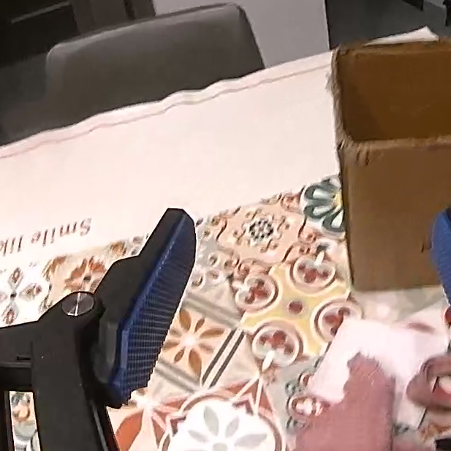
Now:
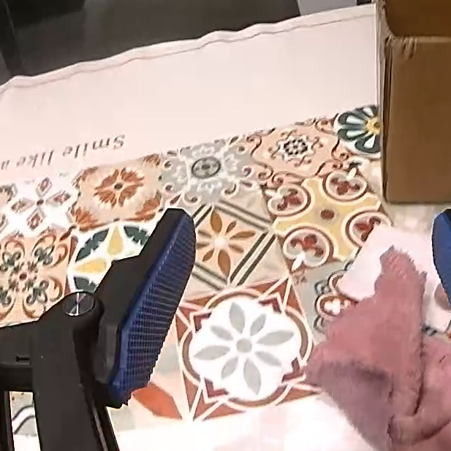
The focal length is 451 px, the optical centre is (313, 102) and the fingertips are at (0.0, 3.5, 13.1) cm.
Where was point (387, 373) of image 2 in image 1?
out of view
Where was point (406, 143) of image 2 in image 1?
[368, 243]
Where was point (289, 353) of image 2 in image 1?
out of view
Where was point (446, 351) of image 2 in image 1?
out of view
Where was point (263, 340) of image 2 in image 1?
[238, 443]
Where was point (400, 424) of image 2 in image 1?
out of view
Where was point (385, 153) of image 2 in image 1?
[349, 246]
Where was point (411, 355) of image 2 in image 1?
out of view
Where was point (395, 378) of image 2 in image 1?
out of view
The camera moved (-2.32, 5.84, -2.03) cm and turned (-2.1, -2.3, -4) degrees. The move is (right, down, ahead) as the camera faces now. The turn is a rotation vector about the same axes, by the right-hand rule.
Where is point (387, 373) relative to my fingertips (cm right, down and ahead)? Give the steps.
Match in image 1: out of view, so can't triangulate
Depth by eye ≈ 20.8 cm
Right of the camera ≈ 4.0 cm
Down from the camera ≈ 14.6 cm
From the fingertips = (right, down, depth) − fingertips = (4.0, 14.6, 20.8) − (0.0, 3.5, 13.1) = (4.0, 11.1, 7.7) cm
Between the fingers? no
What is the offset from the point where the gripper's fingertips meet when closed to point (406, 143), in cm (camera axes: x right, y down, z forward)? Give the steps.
Match in image 1: (368, 243)
Lens distortion: small
Without the rotation = (368, 243) rotated by (2.1, 2.3, 4) degrees = (376, 230)
Parallax in y = 230 − 143 = 87 px
Pixels from centre = 230 − 102 = 128 px
Depth = (focal length × move down − pixels from centre × move ahead) / parallax = (451 × 5.84 − 128 × (-2.03)) / 87 = (2633.84 − (-259.84)) / 87 = 2893.68 / 87 = 33.3 cm
Right of the camera = (x − centre x) × depth / focal length = (406 − 313) × 33.3 / 451 = 6.9 cm
Down from the camera = (y − centre y) × depth / focal length = (143 − 102) × 33.3 / 451 = 3.0 cm
From the fingertips = (right, down, depth) − fingertips = (6.9, 3.0, 33.3) − (0.0, 3.5, 13.1) = (6.9, -0.5, 20.2) cm
Between the fingers? no
